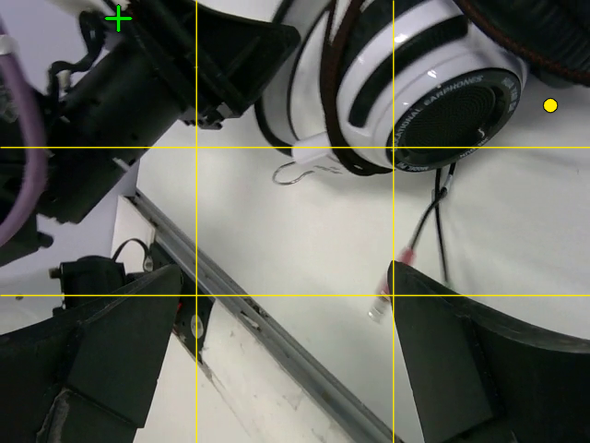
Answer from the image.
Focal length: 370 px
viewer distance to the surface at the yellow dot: 18.5 cm
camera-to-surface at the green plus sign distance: 19.3 cm
